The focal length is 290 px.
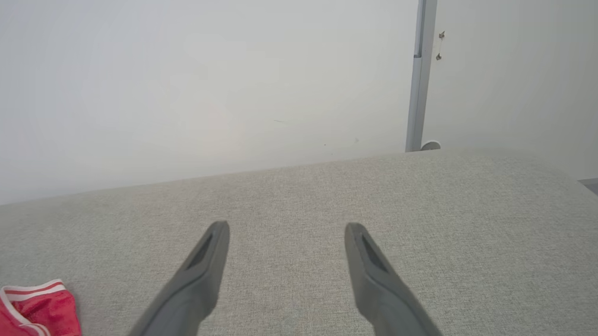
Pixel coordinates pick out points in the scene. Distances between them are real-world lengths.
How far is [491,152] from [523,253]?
0.22 metres

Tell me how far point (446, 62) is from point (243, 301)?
597 millimetres

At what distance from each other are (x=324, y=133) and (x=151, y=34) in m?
0.36

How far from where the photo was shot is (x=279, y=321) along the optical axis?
234 mm

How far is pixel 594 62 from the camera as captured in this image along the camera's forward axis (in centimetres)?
62.9

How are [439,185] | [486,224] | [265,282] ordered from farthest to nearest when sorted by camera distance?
[439,185] > [486,224] > [265,282]

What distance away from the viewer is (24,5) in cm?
45.5

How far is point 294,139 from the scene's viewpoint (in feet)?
1.98

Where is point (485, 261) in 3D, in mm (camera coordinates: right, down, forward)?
(167, 84, 266)

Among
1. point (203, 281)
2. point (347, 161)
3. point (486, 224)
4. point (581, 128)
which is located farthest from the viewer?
point (581, 128)

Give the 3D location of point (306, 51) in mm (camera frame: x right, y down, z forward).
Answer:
(13, -206, 529)

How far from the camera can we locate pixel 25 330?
0.668 feet

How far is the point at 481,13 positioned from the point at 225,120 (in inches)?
20.67

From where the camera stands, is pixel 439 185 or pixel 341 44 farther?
pixel 341 44

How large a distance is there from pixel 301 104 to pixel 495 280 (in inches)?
16.53

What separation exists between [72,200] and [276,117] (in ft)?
1.25

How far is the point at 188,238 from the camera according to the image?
1.062 feet

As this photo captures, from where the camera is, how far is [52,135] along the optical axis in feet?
1.84

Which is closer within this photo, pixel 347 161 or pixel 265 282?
pixel 265 282

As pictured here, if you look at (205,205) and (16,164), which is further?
(16,164)

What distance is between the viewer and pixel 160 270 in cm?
28.9

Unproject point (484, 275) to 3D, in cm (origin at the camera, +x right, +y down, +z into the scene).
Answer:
(15.9, 9.2, 25.5)

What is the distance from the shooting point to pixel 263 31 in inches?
20.02
